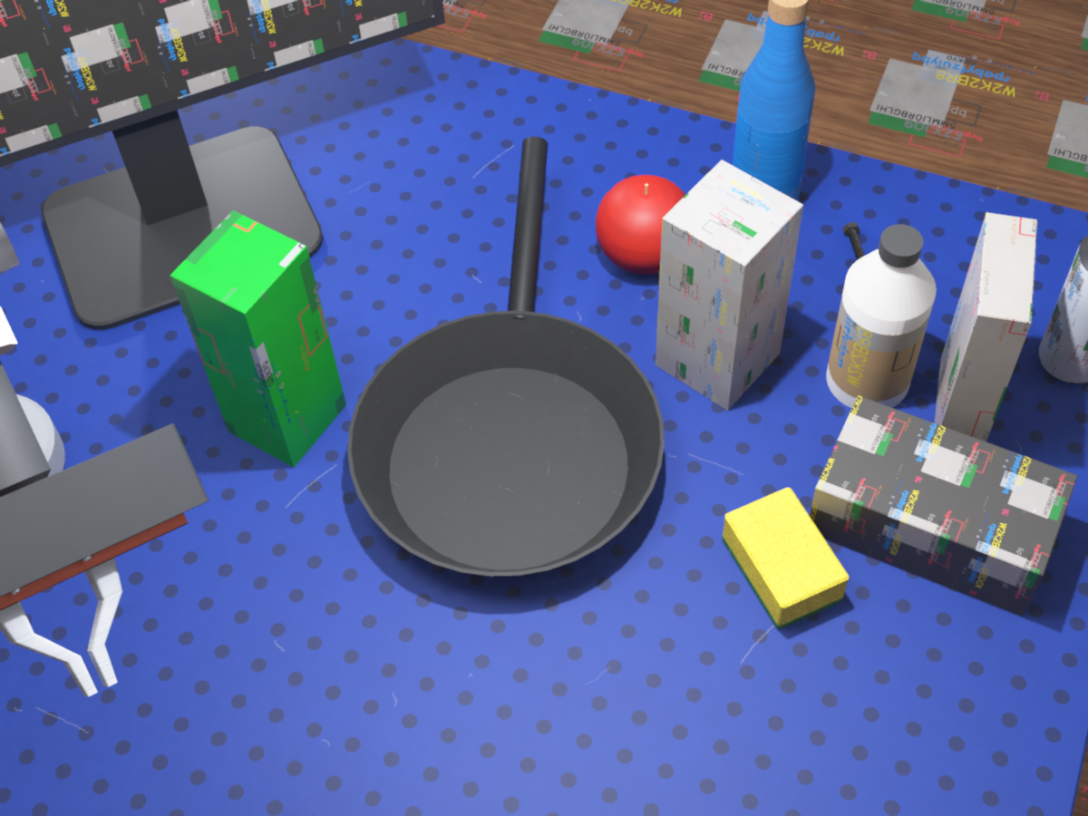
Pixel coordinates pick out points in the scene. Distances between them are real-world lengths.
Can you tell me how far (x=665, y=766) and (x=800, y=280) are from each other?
446 mm

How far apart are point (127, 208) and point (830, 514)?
2.202 feet

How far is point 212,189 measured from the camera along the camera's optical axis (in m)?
1.34

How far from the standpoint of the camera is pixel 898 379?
116.4 centimetres

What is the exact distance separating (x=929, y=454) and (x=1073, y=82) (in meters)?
1.40

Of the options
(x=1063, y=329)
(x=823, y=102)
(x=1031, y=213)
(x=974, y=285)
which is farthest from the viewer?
(x=823, y=102)

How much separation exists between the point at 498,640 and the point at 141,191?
50.8cm

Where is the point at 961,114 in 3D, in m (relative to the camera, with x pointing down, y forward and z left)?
(-0.439, 2.255, -0.625)

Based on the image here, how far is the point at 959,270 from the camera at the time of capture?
4.179 ft

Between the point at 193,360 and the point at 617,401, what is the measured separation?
35.5cm

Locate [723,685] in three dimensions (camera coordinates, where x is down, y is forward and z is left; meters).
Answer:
(0.197, 1.069, -0.127)

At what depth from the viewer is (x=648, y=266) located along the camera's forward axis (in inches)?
48.96

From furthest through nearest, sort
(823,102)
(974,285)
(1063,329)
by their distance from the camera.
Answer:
(823,102), (1063,329), (974,285)

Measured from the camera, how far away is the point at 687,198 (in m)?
1.09

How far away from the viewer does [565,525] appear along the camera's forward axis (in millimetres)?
1142

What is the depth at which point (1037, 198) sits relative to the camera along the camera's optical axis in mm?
2157

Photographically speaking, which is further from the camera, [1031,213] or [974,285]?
[1031,213]

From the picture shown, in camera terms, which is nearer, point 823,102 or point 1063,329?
point 1063,329

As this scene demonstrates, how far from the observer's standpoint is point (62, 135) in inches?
47.02

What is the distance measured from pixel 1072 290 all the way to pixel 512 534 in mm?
459

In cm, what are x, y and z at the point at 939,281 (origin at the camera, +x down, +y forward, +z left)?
(-10.6, 126.8, -33.3)

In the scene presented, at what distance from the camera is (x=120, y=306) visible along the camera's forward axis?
127.0 centimetres
